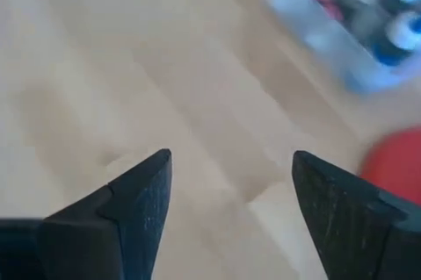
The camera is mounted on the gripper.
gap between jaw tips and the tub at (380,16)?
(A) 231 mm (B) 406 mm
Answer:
A
